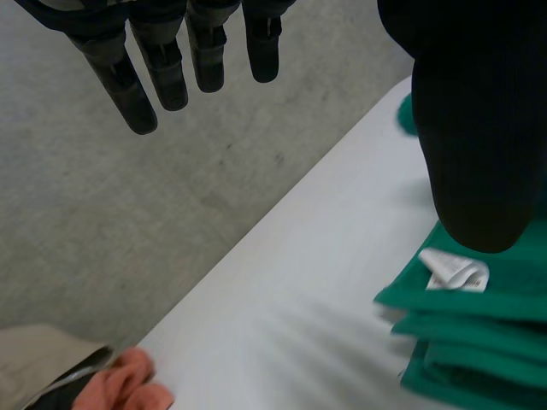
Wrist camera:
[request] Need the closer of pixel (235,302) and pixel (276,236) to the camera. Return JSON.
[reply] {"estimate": "pixel (235,302)"}
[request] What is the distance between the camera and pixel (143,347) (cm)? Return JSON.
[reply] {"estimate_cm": 60.6}
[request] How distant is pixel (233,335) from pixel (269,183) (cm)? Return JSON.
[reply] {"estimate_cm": 39.8}
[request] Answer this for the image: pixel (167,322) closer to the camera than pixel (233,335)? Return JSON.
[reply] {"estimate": false}
